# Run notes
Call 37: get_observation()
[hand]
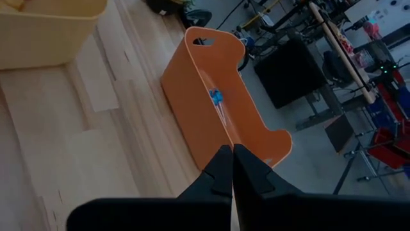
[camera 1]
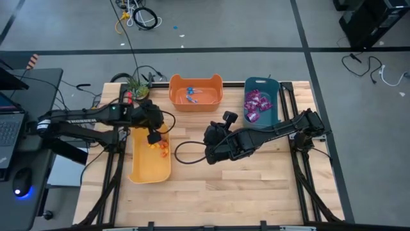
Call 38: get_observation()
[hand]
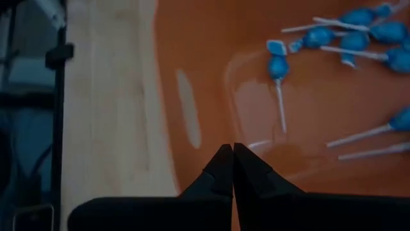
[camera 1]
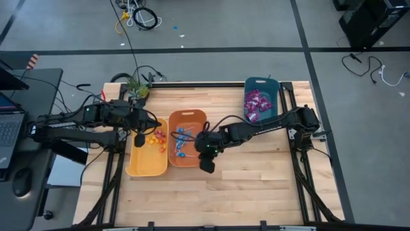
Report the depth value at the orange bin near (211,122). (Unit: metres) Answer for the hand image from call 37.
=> About 0.33 m.
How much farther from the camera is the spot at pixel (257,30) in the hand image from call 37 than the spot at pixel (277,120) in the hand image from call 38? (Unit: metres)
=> 2.75 m.
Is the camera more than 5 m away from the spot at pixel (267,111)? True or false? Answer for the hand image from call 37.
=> False.
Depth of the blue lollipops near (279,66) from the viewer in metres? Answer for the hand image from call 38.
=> About 0.21 m.
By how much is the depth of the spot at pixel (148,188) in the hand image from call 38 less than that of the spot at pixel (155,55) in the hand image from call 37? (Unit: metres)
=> 0.20 m.
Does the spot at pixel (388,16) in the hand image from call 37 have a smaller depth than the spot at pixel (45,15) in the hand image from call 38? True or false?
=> False.
